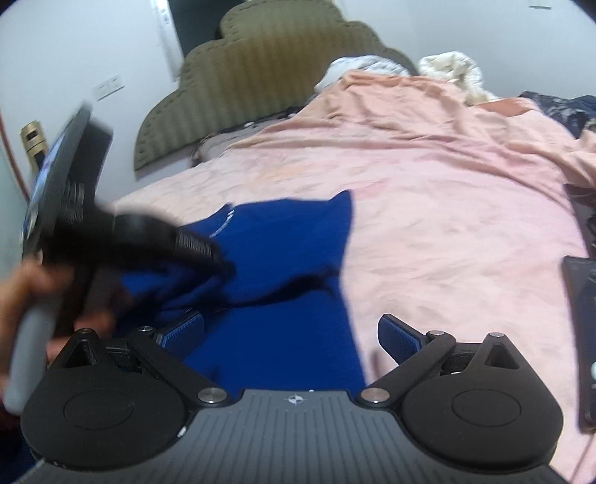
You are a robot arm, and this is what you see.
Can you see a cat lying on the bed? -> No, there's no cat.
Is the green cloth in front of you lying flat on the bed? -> The cloth lying on the bed in front of you is blue, not green.
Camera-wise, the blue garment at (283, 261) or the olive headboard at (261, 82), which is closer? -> The blue garment is closest.
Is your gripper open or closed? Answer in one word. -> Open
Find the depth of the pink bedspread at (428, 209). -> Its depth is about 28.0 cm.
